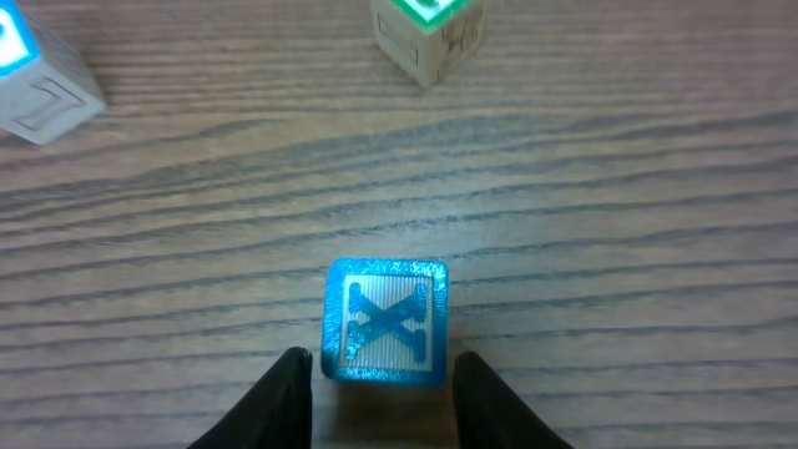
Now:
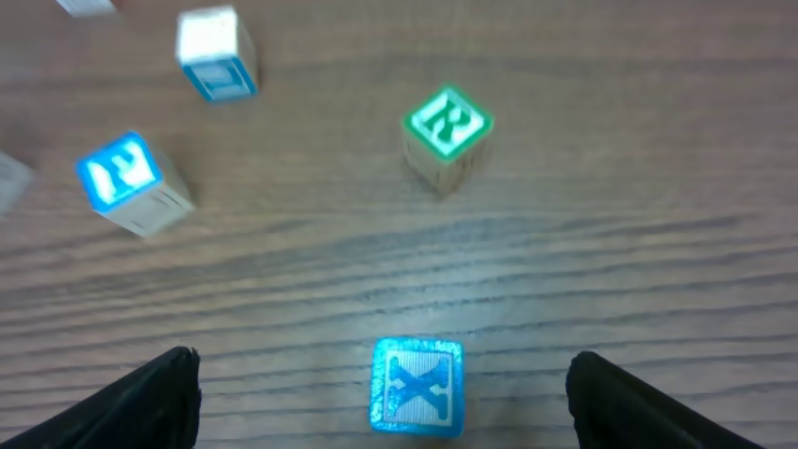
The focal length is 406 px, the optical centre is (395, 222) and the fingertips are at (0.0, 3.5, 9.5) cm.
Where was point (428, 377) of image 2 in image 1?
[400, 309]
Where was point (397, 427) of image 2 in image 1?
[358, 373]
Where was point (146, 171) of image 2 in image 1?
[18, 45]
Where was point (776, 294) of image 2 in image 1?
out of view
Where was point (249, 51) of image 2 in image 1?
out of view
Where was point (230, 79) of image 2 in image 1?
out of view
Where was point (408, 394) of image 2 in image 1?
[373, 331]
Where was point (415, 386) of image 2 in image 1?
[383, 320]
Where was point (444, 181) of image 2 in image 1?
[425, 64]
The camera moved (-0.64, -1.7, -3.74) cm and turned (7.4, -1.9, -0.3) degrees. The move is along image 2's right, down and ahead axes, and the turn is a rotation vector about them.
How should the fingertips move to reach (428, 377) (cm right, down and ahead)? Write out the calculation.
Same point in image 1: (400, 309)
Lens distortion: small
Corrected for the turn = (400, 309) rotated by (-7.4, 1.9, 0.3) degrees = (413, 366)
Shift in x = 413 - 428 = -15 px
Pixels from centre = 413 - 395 = 18 px
Depth = (focal length * move right - pixels from centre * move ahead) / shift = (406 * (-0.64) - 18 * (-3.74)) / (-15) = (-259.84 - (-67.32)) / (-15) = -192.52 / (-15) = 12.8 cm
Right of the camera = (x - centre x) * depth / focal length = (428 - 395) * 12.8 / 406 = 1.0 cm
Down from the camera = (y - centre y) * depth / focal length = (377 - 222) * 12.8 / 406 = 4.9 cm
Offset = (right, down, depth) - fingertips = (1.0, 4.9, 12.8) - (0.0, 3.5, 9.5) = (1.0, 1.4, 3.3) cm
Would the fingertips close on that exact spot? no
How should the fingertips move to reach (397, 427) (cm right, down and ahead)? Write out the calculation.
Same point in image 1: (358, 373)
Lens distortion: small
Corrected for the turn = (358, 373) rotated by (-7.4, 1.9, 0.3) degrees = (369, 435)
Shift in x = 369 - 397 = -28 px
Pixels from centre = 369 - 395 = -26 px
Depth = (focal length * move right - pixels from centre * move ahead) / shift = (406 * (-0.64) - (-26) * (-3.74)) / (-28) = (-259.84 - 97.24) / (-28) = -357.08 / (-28) = 12.8 cm
Right of the camera = (x - centre x) * depth / focal length = (397 - 395) * 12.8 / 406 = 0.1 cm
Down from the camera = (y - centre y) * depth / focal length = (427 - 222) * 12.8 / 406 = 6.5 cm
Offset = (right, down, depth) - fingertips = (0.1, 6.5, 12.8) - (0.0, 3.5, 9.5) = (0.1, 3.0, 3.3) cm
Would the fingertips close on that exact spot? no
